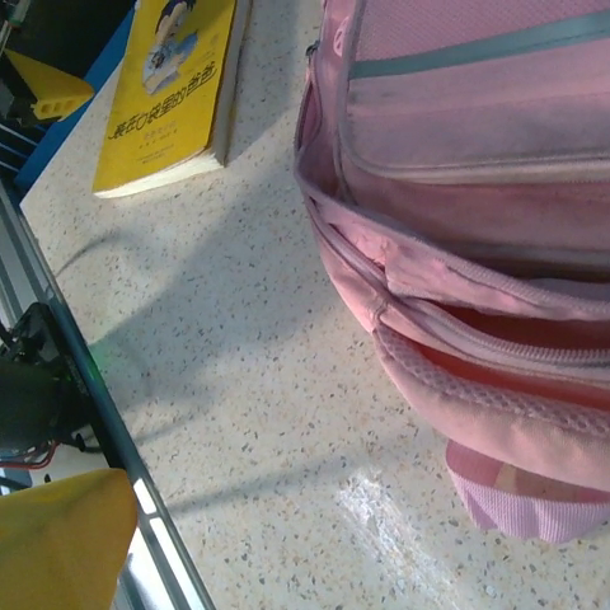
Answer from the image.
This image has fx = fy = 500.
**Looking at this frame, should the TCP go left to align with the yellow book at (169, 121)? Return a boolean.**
True

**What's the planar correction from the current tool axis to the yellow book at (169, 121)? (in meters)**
Go 0.162 meters to the left and 0.034 meters up.

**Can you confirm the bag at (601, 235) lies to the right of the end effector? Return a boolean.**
True

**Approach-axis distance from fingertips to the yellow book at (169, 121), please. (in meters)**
0.342 meters.

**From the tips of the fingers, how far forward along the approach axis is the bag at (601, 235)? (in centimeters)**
8.7 centimeters ahead.

